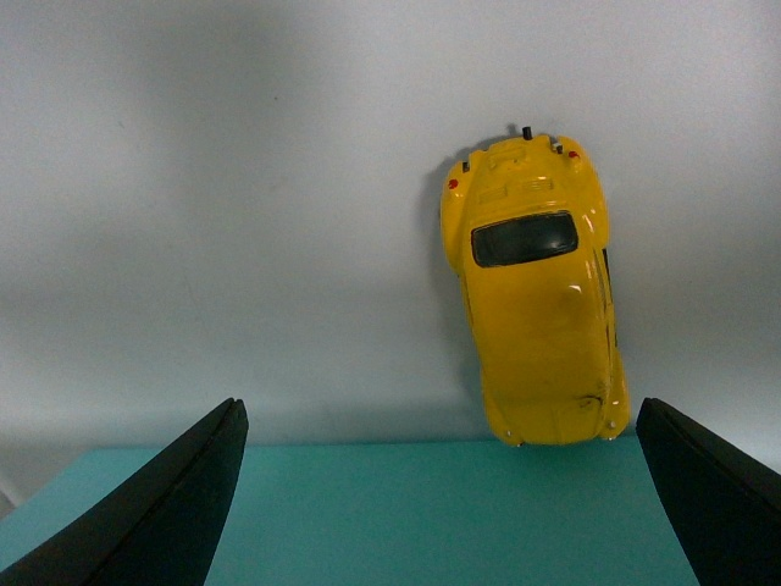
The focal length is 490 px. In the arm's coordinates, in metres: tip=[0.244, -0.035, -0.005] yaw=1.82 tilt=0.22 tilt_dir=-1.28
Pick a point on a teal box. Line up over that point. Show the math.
Teal box: at (367, 514)
Where the gripper would land: (452, 311)
Gap right in the image ≈ -0.020 m
Gap up in the image ≈ -0.079 m
Image right, in the arm's axes = (cos(yaw), sin(yaw)) = (cos(1.82), sin(1.82)) = (-0.247, 0.969)
Image up, in the arm's axes = (-sin(yaw), cos(yaw)) = (-0.969, -0.247)
Move = gap right × image right + gap up × image up = -0.020 × (-0.247, 0.969) + (-0.079) × (-0.969, -0.247) = (0.081, 0.000) m
New position = tip + move = (0.244, -0.035) + (0.081, 0.000) = (0.325, -0.035) m
Distance to move = √(0.081² + 0.000²) = 0.081 m
Lined up to begin with (within 0.02 m)? 0.081 ≥ 0.02, so no
